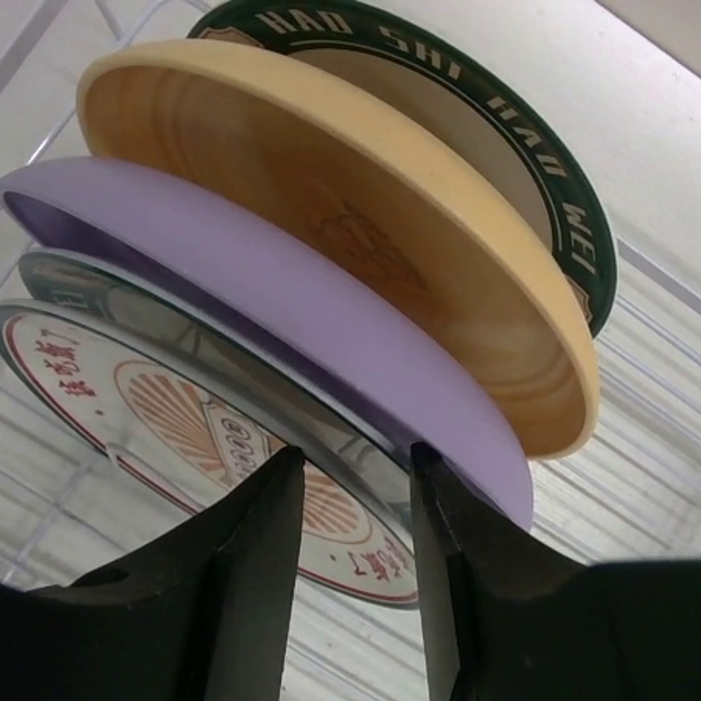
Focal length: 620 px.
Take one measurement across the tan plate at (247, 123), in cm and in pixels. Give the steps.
Physical size: about 14.2 cm
Edge pixels: (128, 50), (598, 377)
Size in the image = sqrt((598 - 128)^2 + (377 - 50)^2) = 573 px
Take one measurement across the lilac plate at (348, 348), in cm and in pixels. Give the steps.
Physical size: about 14.2 cm
Edge pixels: (41, 163), (526, 461)
Size in the image = sqrt((526 - 41)^2 + (461 - 163)^2) = 569 px
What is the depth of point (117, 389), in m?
0.210
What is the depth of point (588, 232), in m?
0.186
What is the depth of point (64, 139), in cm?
30.9
